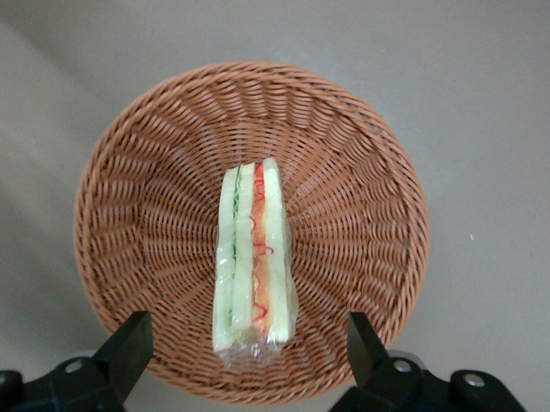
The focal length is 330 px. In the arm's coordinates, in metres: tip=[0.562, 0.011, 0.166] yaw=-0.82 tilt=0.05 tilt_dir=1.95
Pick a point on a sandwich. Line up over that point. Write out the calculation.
Sandwich: at (251, 258)
Where the gripper would land: (262, 275)
Error right in the picture ≈ -0.008 m
Error up in the picture ≈ 0.009 m
Picture right, in the arm's axes = (cos(yaw), sin(yaw)) = (cos(-0.82), sin(-0.82)) = (0.682, -0.731)
Picture up, in the arm's axes = (-sin(yaw), cos(yaw)) = (0.731, 0.682)
Move = error right * picture right + error up * picture up = -0.008 * (0.682, -0.731) + 0.009 * (0.731, 0.682) = (0.001, 0.012) m
Goal = tip + move = (0.562, 0.011) + (0.001, 0.012) = (0.563, 0.023) m
Distance to move = sqrt(0.001^2 + 0.012^2) = 0.012 m
Lined up before the move (within 0.02 m)? 0.012 < 0.02, so yes
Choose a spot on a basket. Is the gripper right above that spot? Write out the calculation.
Basket: at (138, 154)
Where the gripper would land: (262, 275)
Error right in the picture ≈ -0.111 m
Error up in the picture ≈ 0.082 m
Picture right, in the arm's axes = (cos(yaw), sin(yaw)) = (cos(-0.82), sin(-0.82)) = (0.682, -0.731)
Picture up, in the arm's axes = (-sin(yaw), cos(yaw)) = (0.731, 0.682)
Move = error right * picture right + error up * picture up = -0.111 * (0.682, -0.731) + 0.082 * (0.731, 0.682) = (-0.016, 0.137) m
Goal = tip + move = (0.562, 0.011) + (-0.016, 0.137) = (0.546, 0.148) m
Distance to move = sqrt((-0.016)^2 + 0.137^2) = 0.138 m
Lined up (within 0.02 m)? 0.138 >= 0.02, so no
